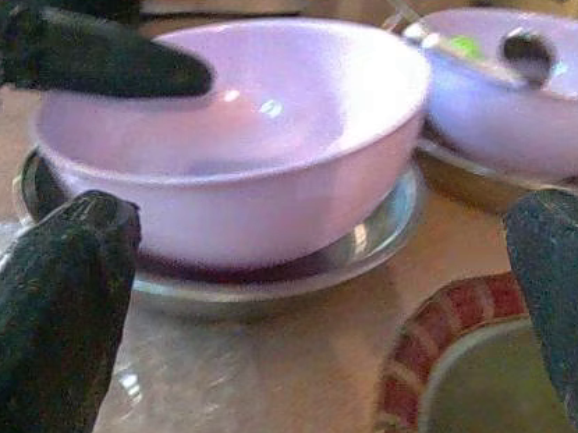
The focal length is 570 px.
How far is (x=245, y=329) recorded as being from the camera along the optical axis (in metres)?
0.199

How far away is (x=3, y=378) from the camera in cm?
5.7

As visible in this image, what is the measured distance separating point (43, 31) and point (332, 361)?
15.5 cm

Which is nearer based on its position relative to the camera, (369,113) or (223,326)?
(223,326)

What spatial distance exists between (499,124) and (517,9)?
223 millimetres

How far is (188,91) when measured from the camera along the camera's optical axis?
234 mm

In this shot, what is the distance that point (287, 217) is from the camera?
0.157m

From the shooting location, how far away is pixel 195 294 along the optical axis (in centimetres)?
16.9

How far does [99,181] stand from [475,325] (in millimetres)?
151

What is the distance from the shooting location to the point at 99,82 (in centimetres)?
21.2

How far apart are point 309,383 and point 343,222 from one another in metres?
0.053

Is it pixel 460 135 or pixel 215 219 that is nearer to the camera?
pixel 215 219

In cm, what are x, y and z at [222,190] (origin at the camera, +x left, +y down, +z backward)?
(1.7, -0.7, -14.4)

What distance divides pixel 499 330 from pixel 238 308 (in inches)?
4.35

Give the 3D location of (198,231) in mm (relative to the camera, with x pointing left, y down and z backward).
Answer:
(25, 4, -155)

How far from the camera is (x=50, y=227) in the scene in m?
0.077

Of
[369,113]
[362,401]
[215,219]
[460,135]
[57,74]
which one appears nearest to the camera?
[215,219]

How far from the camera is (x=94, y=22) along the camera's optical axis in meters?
0.213

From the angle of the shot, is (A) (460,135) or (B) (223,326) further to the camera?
(A) (460,135)

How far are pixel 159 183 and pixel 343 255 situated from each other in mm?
82

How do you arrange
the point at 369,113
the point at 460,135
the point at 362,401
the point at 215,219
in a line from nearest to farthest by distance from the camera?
the point at 215,219
the point at 362,401
the point at 369,113
the point at 460,135

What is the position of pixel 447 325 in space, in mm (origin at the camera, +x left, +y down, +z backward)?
(-60, 41, -215)

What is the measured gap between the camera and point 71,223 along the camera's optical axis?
0.079 metres
